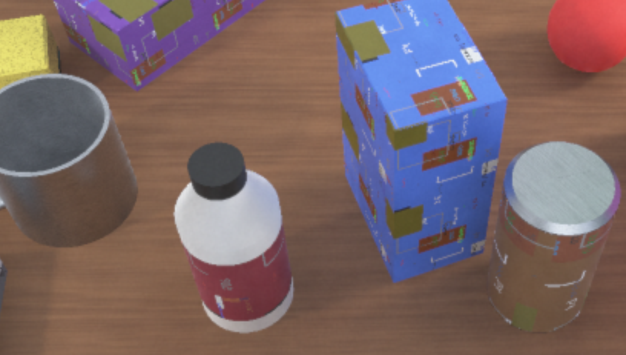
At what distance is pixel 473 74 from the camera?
19.68 inches

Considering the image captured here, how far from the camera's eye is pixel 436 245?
22.99 inches

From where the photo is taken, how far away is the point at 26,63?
693mm

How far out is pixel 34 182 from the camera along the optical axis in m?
0.582

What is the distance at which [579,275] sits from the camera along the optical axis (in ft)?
1.700

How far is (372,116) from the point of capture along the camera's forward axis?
1.709 ft
